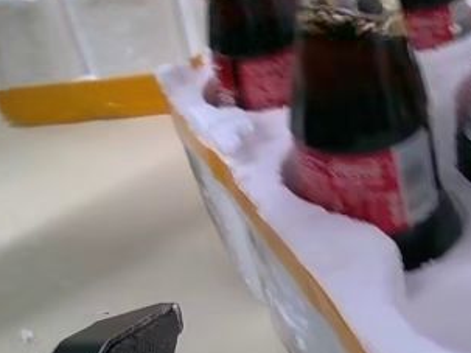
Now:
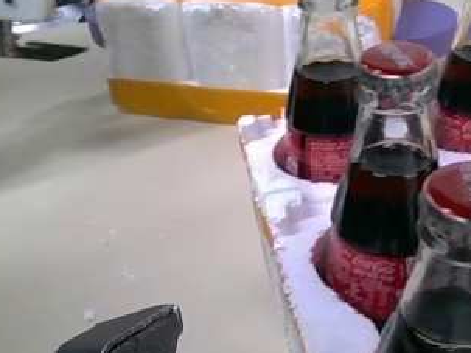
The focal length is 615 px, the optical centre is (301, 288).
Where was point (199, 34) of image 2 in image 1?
[87, 19]
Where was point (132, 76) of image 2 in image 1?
[20, 83]
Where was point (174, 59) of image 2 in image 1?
[64, 53]
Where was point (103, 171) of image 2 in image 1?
[10, 190]
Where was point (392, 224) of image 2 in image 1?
[373, 106]
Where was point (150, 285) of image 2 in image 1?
[91, 290]
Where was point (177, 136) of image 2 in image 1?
[85, 139]
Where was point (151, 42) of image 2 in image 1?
[34, 38]
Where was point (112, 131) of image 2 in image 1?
[11, 148]
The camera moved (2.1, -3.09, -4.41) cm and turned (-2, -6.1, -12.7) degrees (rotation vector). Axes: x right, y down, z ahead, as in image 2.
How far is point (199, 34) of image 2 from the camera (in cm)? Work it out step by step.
Same point in image 1: (87, 19)
Lens distortion: small
Without the rotation = (87, 19) rotated by (2, 6.1, 12.7) degrees = (220, -33)
Disparity in y = -33 - 34 = -67 px
Pixels from centre = -33 - 288 = -321 px
Depth = (focal length * move down - pixels from centre * move ahead) / disparity = (615 * (-3.09) - (-321) * (-4.41)) / (-67) = (-1900.35 - 1415.61) / (-67) = -3315.96 / (-67) = 49.5 cm
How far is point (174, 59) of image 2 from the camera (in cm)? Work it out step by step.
Same point in image 1: (64, 53)
Lens distortion: small
Without the rotation = (64, 53) rotated by (2, 6.1, 12.7) degrees = (191, -3)
Disparity in y = -3 - 59 = -62 px
Pixels from centre = -3 - 288 = -291 px
Depth = (focal length * move down - pixels from centre * move ahead) / disparity = (615 * (-3.09) - (-291) * (-4.41)) / (-62) = (-1900.35 - 1283.31) / (-62) = -3183.66 / (-62) = 51.3 cm
